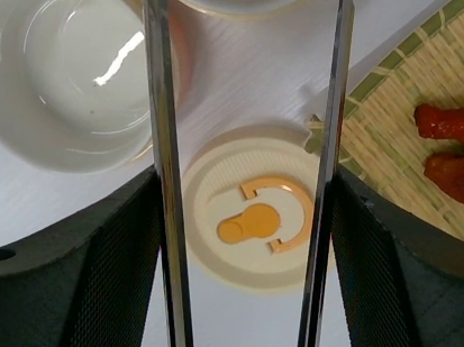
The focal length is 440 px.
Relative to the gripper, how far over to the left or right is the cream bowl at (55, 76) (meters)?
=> left 0.119 m
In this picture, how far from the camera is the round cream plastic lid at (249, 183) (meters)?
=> about 0.279 m
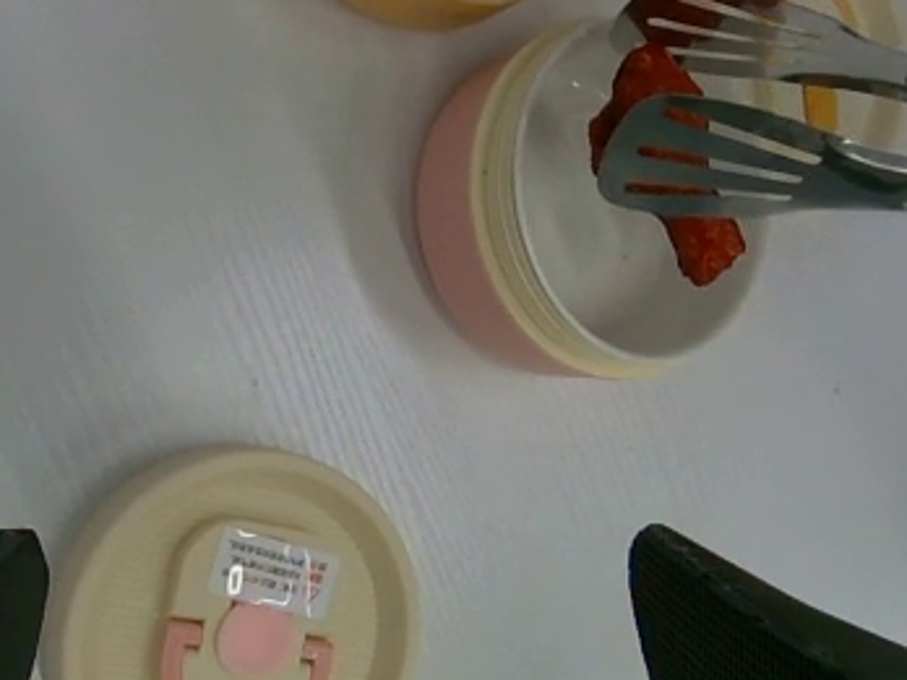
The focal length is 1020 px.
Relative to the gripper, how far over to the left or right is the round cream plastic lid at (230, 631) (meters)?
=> left 0.028 m
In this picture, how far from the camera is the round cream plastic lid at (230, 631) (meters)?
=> about 0.299 m
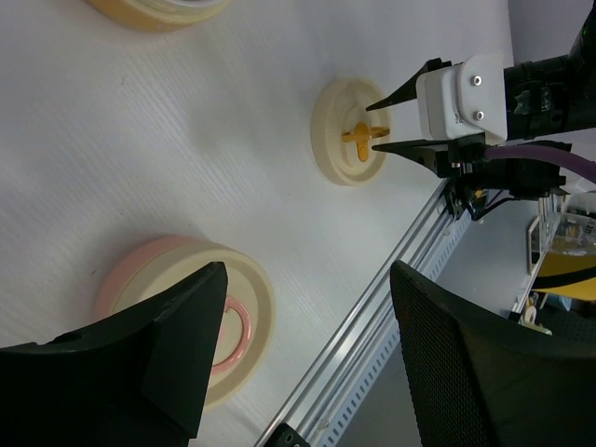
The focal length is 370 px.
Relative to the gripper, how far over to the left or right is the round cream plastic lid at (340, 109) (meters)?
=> right 0.035 m
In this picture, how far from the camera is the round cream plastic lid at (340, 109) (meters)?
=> about 0.376 m
